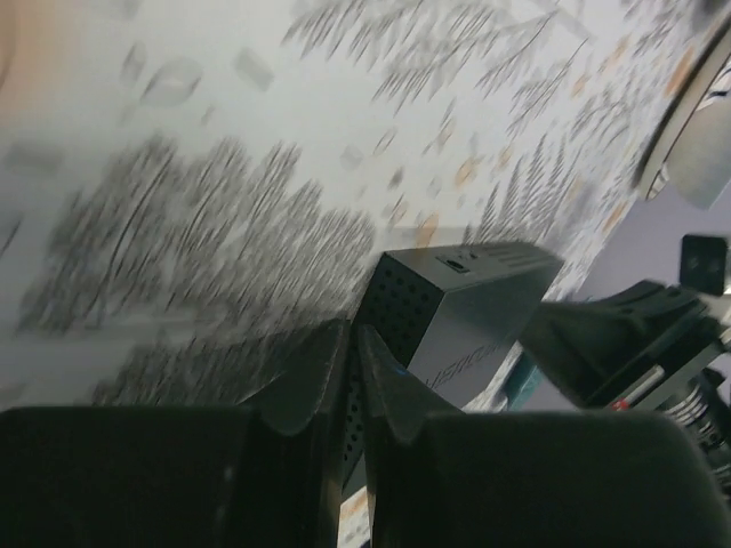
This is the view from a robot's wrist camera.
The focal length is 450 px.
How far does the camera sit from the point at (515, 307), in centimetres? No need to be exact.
22cm
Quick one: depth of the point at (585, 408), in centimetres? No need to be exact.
28cm
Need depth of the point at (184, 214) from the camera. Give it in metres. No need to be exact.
0.08m
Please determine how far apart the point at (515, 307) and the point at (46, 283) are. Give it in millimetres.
198mm
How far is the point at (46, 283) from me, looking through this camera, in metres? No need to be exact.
0.07m
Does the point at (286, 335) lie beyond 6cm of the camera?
yes
